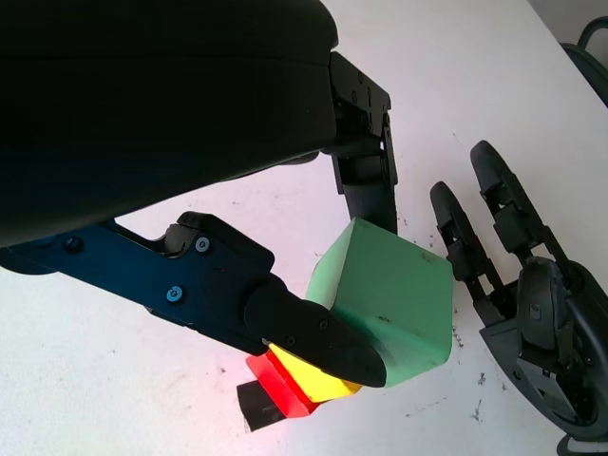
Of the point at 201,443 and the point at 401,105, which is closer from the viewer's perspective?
the point at 201,443

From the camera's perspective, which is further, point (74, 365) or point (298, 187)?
point (298, 187)

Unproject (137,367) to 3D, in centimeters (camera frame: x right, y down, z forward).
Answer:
(-10.2, 8.7, 22.7)

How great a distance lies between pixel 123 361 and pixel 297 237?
0.465 feet

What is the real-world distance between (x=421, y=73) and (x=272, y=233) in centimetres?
24.3

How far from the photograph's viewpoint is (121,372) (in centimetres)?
22.4

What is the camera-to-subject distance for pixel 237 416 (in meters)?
0.233

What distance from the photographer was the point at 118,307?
0.235m

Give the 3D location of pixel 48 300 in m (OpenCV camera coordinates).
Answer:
(-0.156, 0.046, 0.226)

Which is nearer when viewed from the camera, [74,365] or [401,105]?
[74,365]

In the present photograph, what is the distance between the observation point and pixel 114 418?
0.215 m

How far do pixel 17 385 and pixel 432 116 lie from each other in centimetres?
38.8

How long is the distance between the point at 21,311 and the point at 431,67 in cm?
41.2

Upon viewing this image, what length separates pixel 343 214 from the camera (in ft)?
0.998

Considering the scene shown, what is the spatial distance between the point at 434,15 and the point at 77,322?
1.512 feet

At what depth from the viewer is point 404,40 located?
393 mm

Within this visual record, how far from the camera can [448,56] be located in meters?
0.408

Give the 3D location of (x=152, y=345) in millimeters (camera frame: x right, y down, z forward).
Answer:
(-95, 76, 233)

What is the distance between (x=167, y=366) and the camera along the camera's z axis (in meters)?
0.232

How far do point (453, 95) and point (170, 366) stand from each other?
36.6cm

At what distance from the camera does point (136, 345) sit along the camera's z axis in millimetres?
231
